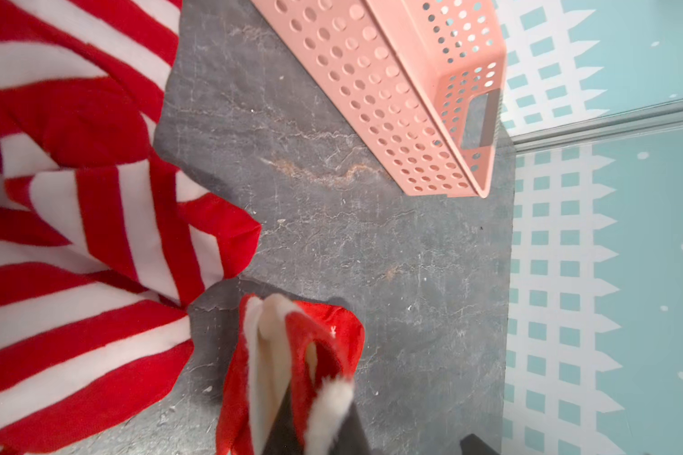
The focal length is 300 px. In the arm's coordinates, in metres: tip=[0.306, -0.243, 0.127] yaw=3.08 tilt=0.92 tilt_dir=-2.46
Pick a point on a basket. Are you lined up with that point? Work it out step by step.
Basket: pixel (363, 10)
Spot straight below the gripper: (189, 335)
Error right in the picture ≈ 0.074 m
Error up in the picture ≈ 0.182 m
Picture right, in the arm's axes = (cos(yaw), sin(yaw)) = (cos(3.08), sin(3.08)) = (-0.998, 0.062)
Picture up, in the arm's axes = (-sin(yaw), cos(yaw)) = (-0.062, -0.998)
Move = error right · picture right + error up · picture up = 0.074 · (-0.998, 0.062) + 0.182 · (-0.062, -0.998) = (-0.085, -0.177) m
New position = tip + move = (0.306, -0.243) + (-0.085, -0.177) = (0.221, -0.420) m
Distance to move = √((-0.085)² + (-0.177)²) = 0.196 m
Lined up (within 0.02 m)? 0.196 ≥ 0.02, so no
